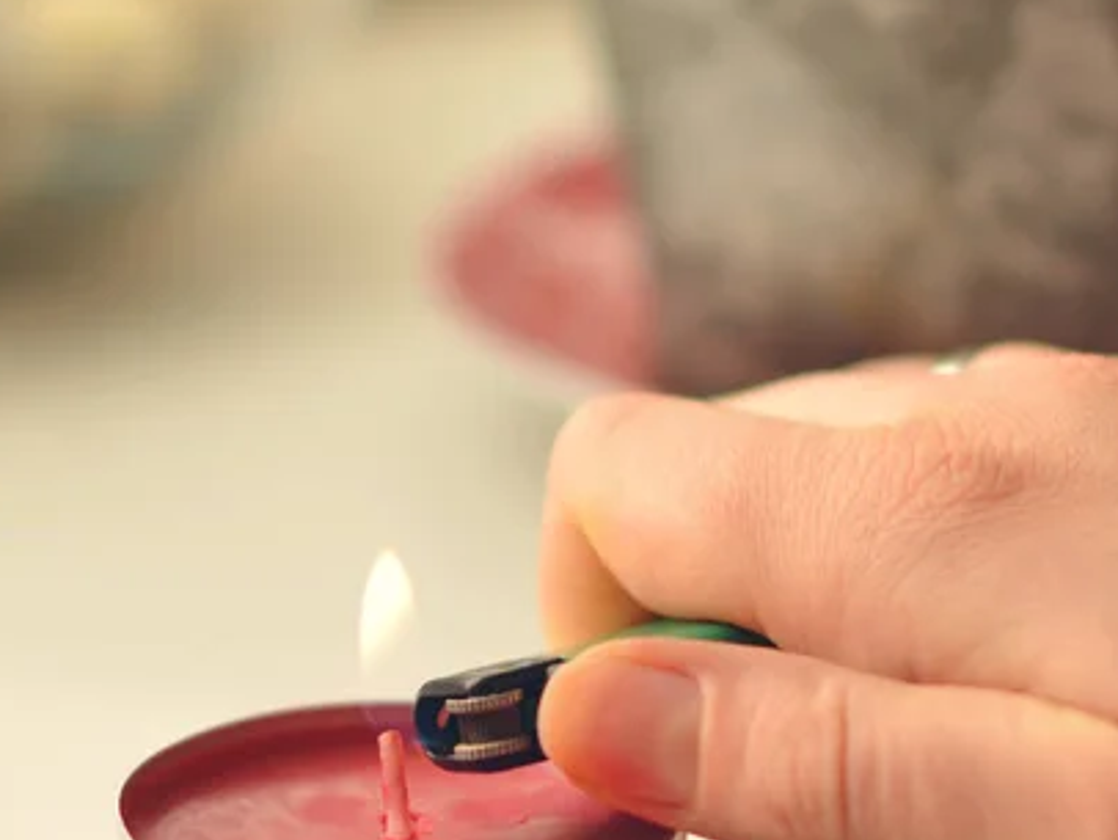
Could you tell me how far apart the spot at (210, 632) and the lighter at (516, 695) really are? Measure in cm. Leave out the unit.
8.2
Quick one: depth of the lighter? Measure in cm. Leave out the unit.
28.5
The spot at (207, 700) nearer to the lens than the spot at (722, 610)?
No
